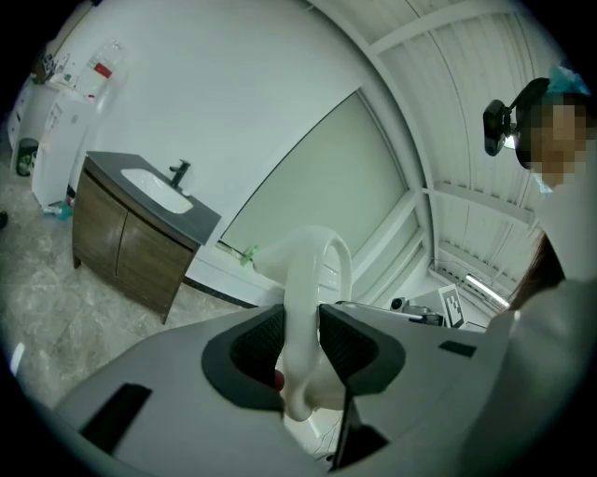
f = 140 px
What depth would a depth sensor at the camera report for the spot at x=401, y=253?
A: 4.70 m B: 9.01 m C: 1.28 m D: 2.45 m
D
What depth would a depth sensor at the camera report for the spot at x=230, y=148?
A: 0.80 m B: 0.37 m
A
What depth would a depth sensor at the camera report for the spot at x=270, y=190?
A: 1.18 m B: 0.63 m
A
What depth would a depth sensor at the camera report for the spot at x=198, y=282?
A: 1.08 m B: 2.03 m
A
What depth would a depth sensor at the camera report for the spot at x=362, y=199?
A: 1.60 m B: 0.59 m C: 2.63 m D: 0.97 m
A
